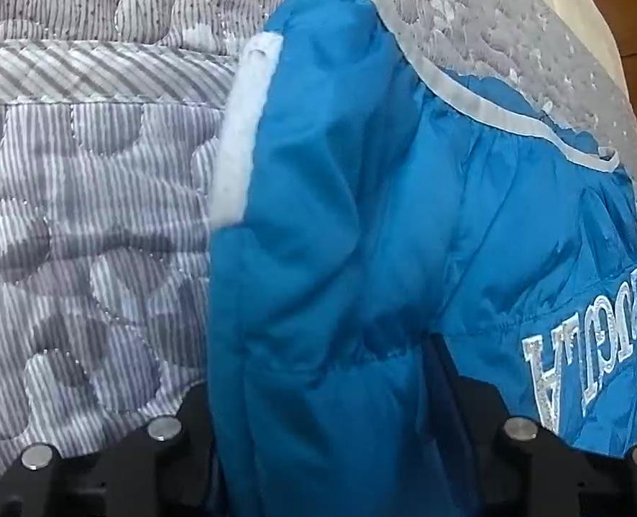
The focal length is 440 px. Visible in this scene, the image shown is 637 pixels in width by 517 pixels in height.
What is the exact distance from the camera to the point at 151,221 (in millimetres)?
131

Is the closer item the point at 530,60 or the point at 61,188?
the point at 61,188

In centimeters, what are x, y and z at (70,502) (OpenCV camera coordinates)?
(-4.8, 4.6, 6.5)

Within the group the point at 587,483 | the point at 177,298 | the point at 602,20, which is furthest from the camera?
the point at 602,20

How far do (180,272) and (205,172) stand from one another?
0.04 metres

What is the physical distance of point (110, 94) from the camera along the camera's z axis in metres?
0.12

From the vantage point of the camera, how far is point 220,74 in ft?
0.47

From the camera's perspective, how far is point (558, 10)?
0.37 metres

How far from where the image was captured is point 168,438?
0.249 feet

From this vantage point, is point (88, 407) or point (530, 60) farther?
point (530, 60)

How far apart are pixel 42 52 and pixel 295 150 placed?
8.9 centimetres

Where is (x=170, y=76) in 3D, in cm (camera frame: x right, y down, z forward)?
(-5.1, -6.0, 13.3)

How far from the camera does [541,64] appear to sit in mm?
321

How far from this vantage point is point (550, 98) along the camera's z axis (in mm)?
326

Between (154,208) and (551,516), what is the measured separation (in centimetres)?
13.0

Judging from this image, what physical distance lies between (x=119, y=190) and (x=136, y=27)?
0.184 ft

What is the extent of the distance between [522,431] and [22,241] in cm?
13.3

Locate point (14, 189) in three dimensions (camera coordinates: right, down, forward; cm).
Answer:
(-8.9, -1.8, 10.4)

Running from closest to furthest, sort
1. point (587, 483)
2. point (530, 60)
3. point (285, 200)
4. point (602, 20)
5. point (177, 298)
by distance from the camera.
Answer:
point (587, 483)
point (285, 200)
point (177, 298)
point (530, 60)
point (602, 20)

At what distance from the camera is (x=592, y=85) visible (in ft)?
1.41

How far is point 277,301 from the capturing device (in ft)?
0.31

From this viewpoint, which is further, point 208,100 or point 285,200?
point 208,100

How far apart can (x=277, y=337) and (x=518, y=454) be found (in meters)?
0.06
